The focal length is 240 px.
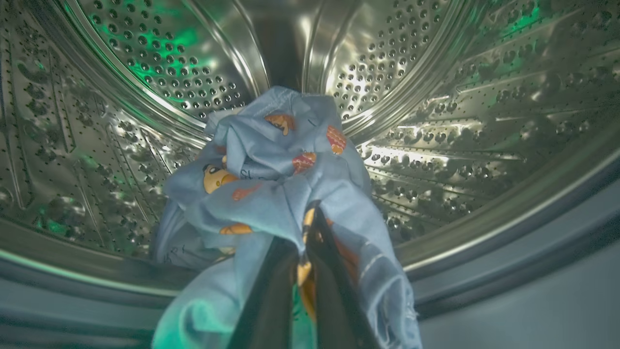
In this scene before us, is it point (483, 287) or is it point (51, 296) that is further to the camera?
point (483, 287)

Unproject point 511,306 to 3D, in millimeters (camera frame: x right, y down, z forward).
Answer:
(106, 72, 117)

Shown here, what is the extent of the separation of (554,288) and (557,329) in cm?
1.8

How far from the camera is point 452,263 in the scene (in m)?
0.149

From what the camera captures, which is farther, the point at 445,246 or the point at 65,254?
the point at 445,246

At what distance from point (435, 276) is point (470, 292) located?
0.021m

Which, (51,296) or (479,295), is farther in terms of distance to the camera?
(479,295)

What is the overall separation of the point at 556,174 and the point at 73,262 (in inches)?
10.62

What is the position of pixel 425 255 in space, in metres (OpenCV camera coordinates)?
(0.080, 0.060, 0.161)

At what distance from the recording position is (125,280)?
0.411 feet

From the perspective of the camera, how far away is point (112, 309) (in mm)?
116

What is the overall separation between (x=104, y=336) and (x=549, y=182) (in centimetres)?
25.2

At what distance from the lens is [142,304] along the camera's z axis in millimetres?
125

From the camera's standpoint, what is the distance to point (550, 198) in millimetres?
128

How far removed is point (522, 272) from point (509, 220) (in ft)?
0.101

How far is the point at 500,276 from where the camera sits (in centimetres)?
12.7

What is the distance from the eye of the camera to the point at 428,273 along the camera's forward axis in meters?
0.153

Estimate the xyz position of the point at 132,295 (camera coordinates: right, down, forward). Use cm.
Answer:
(-9.6, 6.9, 12.4)

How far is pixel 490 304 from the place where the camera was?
0.124 meters

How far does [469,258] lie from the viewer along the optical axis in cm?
14.4
